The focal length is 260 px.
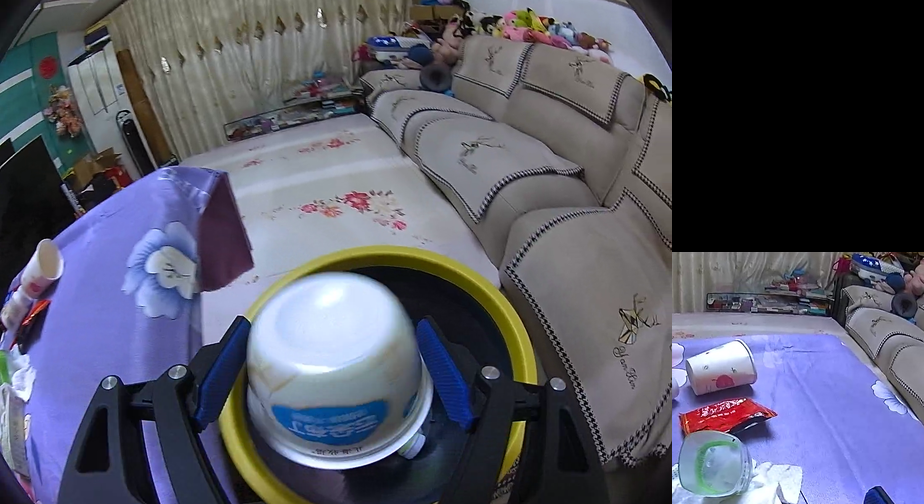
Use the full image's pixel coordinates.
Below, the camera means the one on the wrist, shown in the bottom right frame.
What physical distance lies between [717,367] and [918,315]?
2.182 metres

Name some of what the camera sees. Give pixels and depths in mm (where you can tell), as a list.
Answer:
- purple tablecloth (843, 418): 351 mm
- tipped clear cup (714, 465)

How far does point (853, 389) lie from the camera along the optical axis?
0.419 m

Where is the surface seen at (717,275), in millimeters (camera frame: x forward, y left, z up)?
(2599, 842, 1175)

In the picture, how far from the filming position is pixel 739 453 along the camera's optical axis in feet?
0.546

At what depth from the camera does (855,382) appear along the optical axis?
0.438 metres

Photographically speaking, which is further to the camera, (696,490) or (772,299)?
(772,299)

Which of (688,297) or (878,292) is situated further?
(688,297)

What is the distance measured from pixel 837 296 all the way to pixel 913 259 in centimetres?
94.2

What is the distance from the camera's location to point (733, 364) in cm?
33.7

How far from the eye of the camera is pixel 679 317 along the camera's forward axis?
2.228 m

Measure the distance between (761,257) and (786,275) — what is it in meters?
0.356

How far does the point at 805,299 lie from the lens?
102.57 inches

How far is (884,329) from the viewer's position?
67.71 inches

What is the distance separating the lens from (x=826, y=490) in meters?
0.246

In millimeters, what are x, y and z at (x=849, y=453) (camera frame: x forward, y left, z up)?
(296, -64, -89)

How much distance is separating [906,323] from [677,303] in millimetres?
2285

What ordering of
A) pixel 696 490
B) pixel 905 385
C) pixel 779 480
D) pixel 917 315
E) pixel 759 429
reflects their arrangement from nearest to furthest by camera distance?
pixel 696 490 < pixel 779 480 < pixel 759 429 < pixel 905 385 < pixel 917 315
